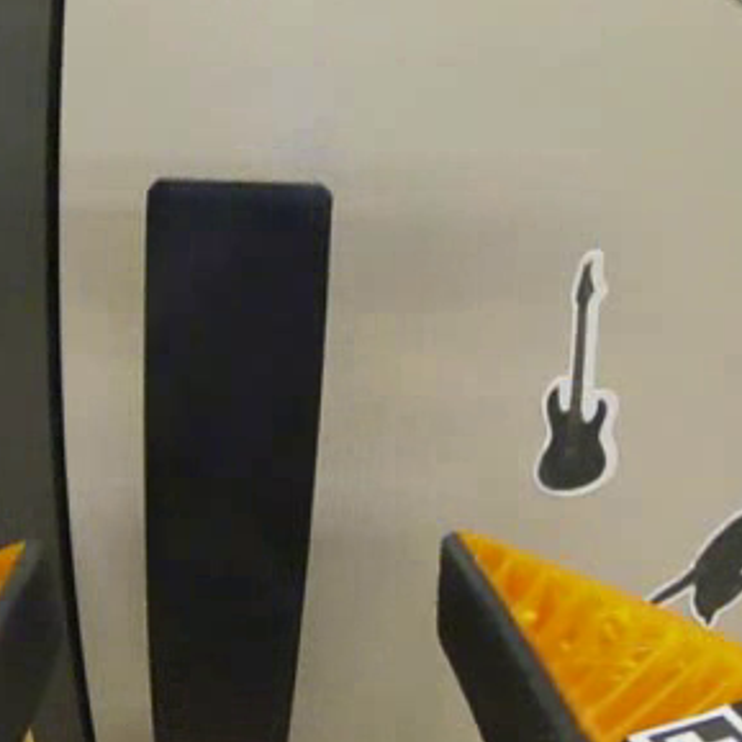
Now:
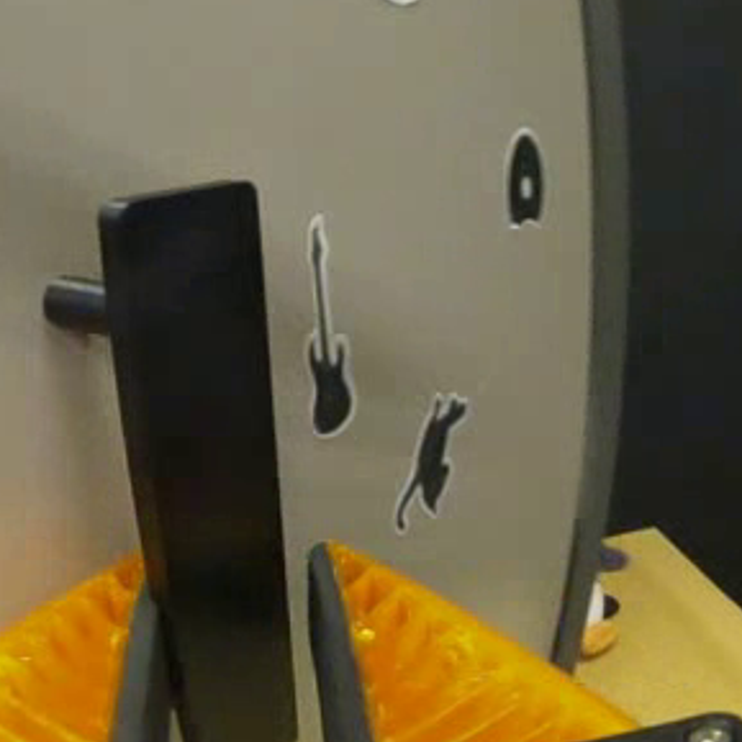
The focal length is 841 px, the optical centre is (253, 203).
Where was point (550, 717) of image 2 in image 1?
on the gripper
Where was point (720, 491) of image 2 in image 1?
out of view
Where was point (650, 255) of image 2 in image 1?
hidden
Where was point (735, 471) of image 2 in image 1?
out of view
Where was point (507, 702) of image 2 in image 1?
on the gripper
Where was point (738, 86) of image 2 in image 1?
out of view
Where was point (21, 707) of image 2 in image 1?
on the gripper
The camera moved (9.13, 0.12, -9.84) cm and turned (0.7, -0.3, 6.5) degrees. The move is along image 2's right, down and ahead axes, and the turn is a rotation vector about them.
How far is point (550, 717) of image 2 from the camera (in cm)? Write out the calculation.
In image 1: it moves with the camera, so can't triangulate
Estimated depth ≈ 8.1 cm
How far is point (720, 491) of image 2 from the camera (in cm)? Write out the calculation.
In image 1: out of view, so can't triangulate
Estimated depth ≈ 97.0 cm
